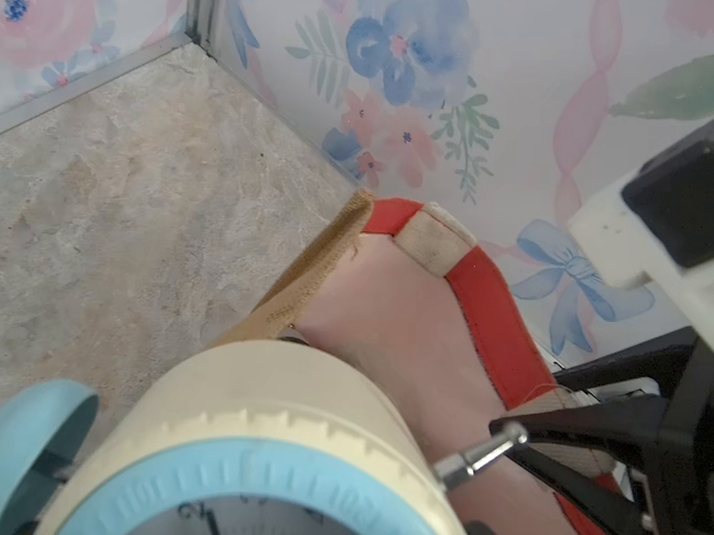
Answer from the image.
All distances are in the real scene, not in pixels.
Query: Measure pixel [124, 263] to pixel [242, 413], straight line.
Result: approx. 40.9cm
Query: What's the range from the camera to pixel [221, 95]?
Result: approx. 57.6cm
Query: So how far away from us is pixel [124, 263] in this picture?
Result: approx. 42.1cm
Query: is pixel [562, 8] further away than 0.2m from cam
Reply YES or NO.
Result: YES
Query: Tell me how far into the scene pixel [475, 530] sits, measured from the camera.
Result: approx. 8.6cm
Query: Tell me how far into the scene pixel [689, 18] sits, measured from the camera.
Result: approx. 40.9cm
